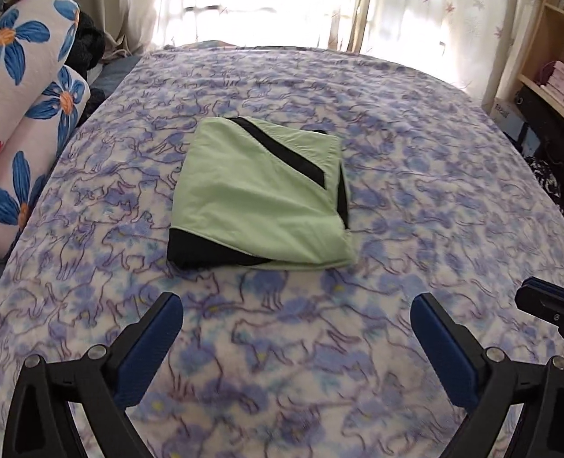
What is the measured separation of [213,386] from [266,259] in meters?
0.19

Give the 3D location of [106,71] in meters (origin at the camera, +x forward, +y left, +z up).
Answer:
(0.788, 0.723, 0.623)

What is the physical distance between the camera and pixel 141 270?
0.37 metres

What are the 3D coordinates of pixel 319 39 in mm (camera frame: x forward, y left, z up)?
(1013, -165, 865)

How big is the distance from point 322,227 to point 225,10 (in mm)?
1108

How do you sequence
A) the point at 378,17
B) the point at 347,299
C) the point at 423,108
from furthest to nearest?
the point at 378,17 > the point at 423,108 > the point at 347,299

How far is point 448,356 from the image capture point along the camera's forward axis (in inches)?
2.92

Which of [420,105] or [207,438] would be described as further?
[420,105]

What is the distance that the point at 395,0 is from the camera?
79.5 cm

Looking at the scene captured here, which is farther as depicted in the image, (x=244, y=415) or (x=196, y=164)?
(x=196, y=164)

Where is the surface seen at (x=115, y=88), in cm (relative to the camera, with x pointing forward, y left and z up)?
(69.6, 56.8, 46.3)

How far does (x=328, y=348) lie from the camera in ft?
1.08

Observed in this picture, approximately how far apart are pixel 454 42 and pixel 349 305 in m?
1.36

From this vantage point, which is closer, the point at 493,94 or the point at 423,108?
the point at 423,108

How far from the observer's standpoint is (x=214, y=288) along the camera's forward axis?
0.37 metres

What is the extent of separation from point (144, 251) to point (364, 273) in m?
0.34

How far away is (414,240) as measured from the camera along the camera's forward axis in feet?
1.47

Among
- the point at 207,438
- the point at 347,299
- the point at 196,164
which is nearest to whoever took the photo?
the point at 207,438

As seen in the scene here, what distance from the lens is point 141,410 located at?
24.5 cm

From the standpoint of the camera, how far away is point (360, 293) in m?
0.38

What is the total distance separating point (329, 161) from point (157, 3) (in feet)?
3.60

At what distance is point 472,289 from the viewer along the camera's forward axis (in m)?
0.39

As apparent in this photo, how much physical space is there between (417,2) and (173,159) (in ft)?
4.04
